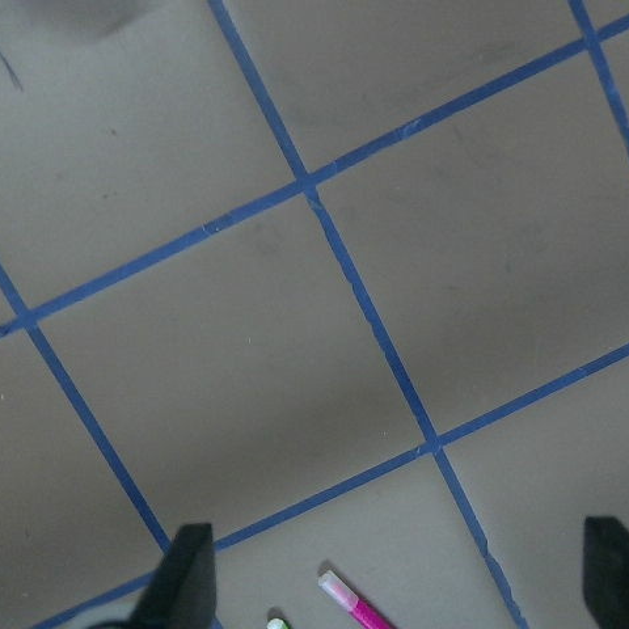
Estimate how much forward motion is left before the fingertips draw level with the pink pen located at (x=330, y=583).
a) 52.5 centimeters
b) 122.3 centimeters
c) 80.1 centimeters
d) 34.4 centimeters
d

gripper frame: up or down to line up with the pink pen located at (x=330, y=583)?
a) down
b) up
a

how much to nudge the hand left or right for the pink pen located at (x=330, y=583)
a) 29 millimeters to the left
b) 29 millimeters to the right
a

